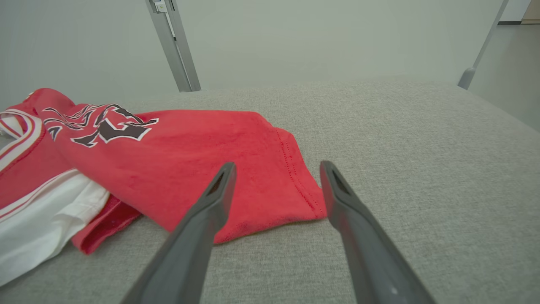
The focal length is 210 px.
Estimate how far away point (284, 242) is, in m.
0.145
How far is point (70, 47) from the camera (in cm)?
58.5
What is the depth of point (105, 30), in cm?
56.7
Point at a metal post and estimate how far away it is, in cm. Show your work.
Location: (173, 46)
Edge pixels: (163, 48), (187, 41)
Size in the image = sqrt((187 - 163)^2 + (48 - 41)^2) = 25 px
Actual size ≈ 7.5 cm
Depth = focal length * actual size / size in the image = 210 * 7.5 / 25 = 63.0 cm
